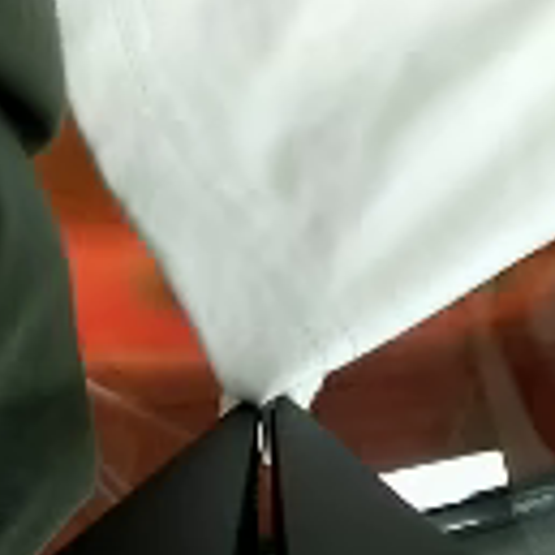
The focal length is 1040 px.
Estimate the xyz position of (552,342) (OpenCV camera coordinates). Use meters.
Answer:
(0.110, 0.026, 0.415)

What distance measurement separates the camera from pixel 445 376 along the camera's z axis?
377 mm

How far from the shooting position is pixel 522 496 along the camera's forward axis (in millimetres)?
445

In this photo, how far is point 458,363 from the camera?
379mm

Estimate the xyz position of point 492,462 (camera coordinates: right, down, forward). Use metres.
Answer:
(0.087, 0.075, 0.420)

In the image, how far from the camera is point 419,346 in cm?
36.1

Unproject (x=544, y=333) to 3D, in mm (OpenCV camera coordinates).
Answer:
(105, 22, 407)

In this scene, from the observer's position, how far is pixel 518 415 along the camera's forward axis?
419 millimetres

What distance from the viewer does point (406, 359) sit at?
360 millimetres

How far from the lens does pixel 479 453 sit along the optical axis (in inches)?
16.19

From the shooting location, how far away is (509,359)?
0.399m

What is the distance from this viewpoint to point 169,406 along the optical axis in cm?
30.6

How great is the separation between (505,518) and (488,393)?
6.6 cm

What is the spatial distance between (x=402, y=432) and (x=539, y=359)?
75 mm
